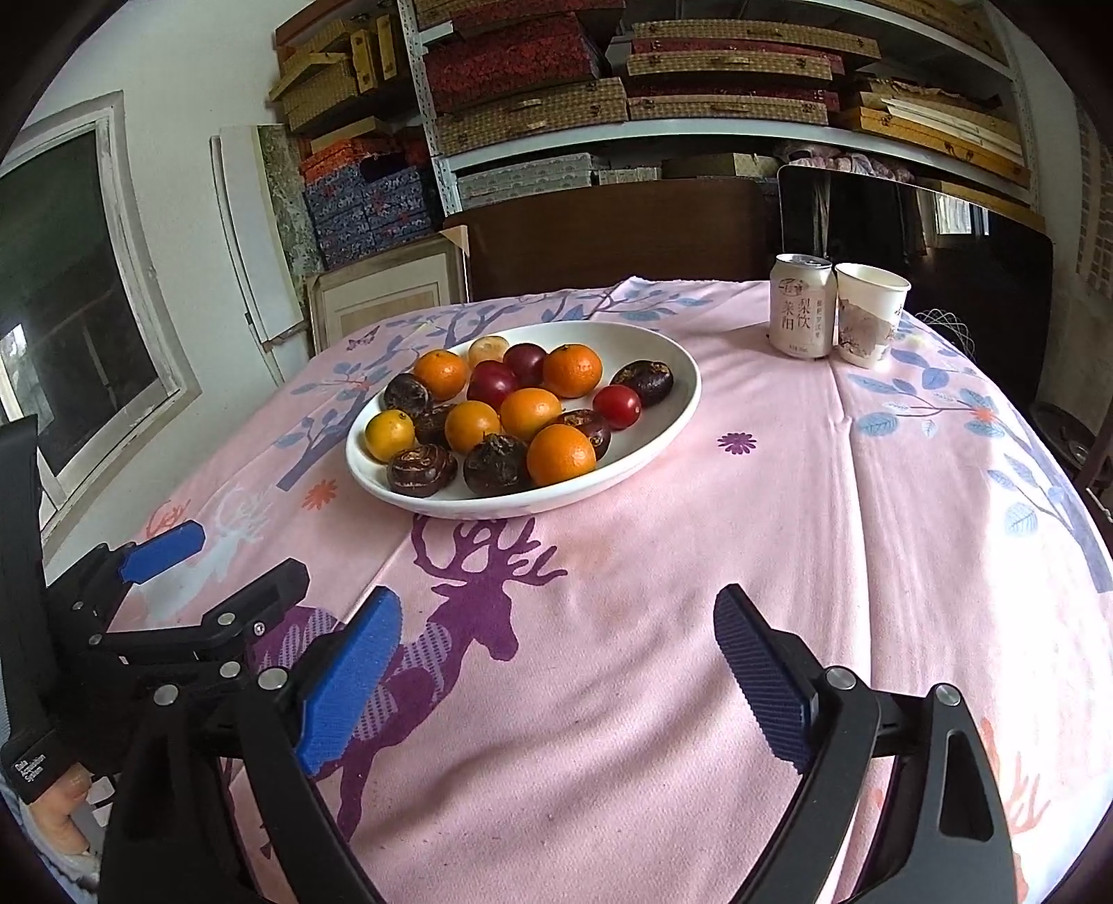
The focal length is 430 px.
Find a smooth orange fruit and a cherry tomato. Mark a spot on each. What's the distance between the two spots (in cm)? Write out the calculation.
Smooth orange fruit: pixel (562, 453), depth ≈ 21.7 cm
Cherry tomato: pixel (620, 406), depth ≈ 26.9 cm
Offset in the image plane ≈ 5.0 cm
Depth offset = 26.9 − 21.7 = 5.2 cm
Distance = √(offset in the image plane² + depth offset²) = √(5.0² + 5.2²) = 7.2 cm
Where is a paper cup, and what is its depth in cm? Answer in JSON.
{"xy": [871, 296], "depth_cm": 26.2}
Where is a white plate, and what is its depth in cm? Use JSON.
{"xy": [620, 343], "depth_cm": 35.7}
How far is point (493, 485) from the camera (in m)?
0.233
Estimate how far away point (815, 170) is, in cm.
67.5
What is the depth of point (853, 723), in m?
0.050
